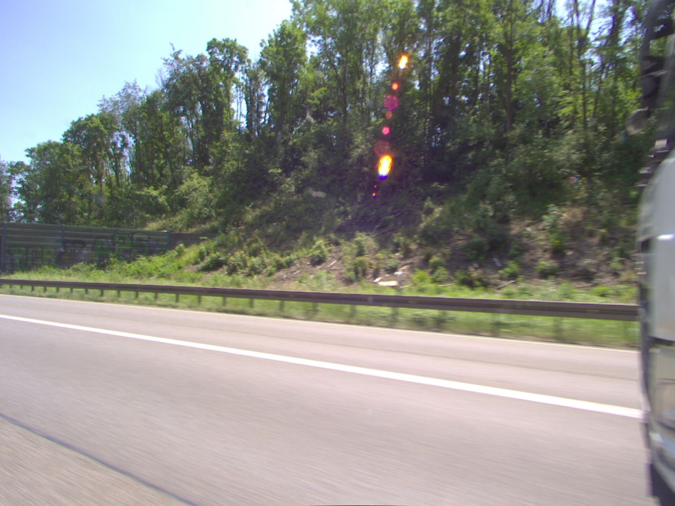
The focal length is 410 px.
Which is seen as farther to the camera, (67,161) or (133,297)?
(67,161)

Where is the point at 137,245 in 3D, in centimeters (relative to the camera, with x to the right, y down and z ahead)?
(-1717, -59, 3652)

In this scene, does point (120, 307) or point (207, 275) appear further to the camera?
point (207, 275)

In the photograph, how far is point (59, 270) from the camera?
107 feet

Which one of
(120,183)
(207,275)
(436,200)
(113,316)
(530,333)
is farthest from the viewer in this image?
(120,183)

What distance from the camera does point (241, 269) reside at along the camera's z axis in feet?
93.1

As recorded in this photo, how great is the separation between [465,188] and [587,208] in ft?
34.0

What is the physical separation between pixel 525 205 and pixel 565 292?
13.4 meters

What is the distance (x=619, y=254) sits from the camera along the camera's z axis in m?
18.5

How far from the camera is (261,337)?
8755 mm

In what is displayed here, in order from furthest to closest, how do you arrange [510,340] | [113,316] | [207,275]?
[207,275] → [113,316] → [510,340]

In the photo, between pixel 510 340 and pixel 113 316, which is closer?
pixel 510 340

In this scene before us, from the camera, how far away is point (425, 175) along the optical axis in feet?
134

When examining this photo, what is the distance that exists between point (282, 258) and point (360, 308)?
17.3m

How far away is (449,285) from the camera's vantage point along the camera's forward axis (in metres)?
19.5

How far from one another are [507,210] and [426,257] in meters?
8.33

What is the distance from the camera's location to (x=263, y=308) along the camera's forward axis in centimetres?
1376

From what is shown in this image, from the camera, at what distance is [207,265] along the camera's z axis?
30012 millimetres

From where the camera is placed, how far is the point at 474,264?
69.6 ft

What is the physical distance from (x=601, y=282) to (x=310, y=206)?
27.3m

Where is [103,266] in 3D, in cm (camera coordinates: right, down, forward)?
(-1920, 111, 3500)

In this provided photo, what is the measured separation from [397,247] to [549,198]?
10768mm

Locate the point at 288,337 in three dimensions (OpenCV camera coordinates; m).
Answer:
(-1.00, 1.70, 8.68)
